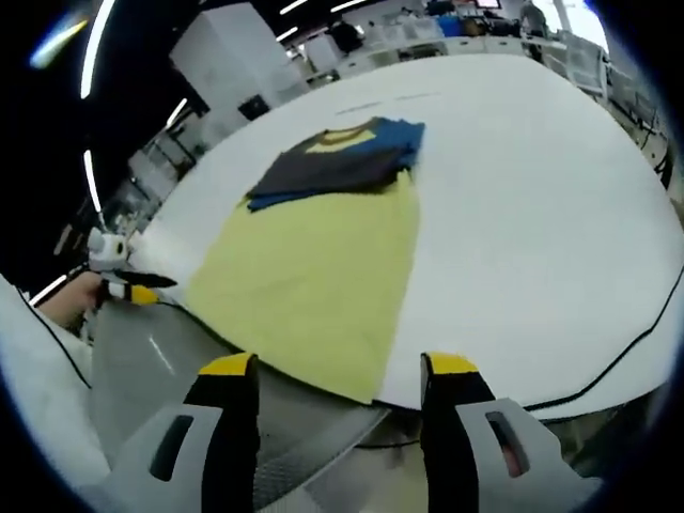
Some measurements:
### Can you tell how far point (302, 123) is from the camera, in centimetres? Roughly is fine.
61 centimetres

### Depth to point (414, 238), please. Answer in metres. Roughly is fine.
0.20 metres

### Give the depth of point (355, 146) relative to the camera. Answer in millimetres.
350 millimetres

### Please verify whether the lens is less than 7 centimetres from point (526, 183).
no

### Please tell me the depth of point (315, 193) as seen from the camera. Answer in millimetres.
318 millimetres

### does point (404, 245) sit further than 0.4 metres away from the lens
no

